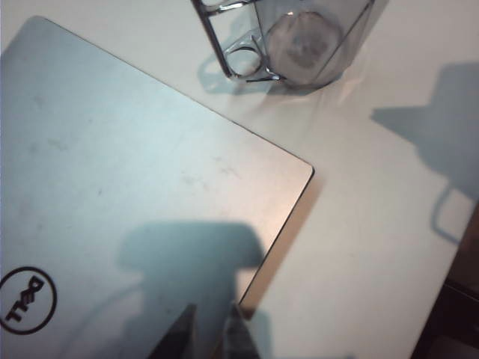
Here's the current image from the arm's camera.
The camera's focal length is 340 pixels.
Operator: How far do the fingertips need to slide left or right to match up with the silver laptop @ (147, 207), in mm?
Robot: About 54 mm left.
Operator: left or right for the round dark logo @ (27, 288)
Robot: It's left for the round dark logo @ (27, 288).
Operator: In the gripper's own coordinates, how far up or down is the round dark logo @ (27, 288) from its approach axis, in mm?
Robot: You'd move 80 mm down.
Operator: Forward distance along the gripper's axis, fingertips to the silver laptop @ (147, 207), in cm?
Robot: 11.3 cm more.
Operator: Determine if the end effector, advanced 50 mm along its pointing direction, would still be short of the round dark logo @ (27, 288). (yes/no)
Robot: yes
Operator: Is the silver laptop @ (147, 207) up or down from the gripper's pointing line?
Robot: It's down in the gripper's frame.
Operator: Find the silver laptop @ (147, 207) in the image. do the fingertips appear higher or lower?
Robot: In the image, the fingertips appear lower than the silver laptop @ (147, 207).
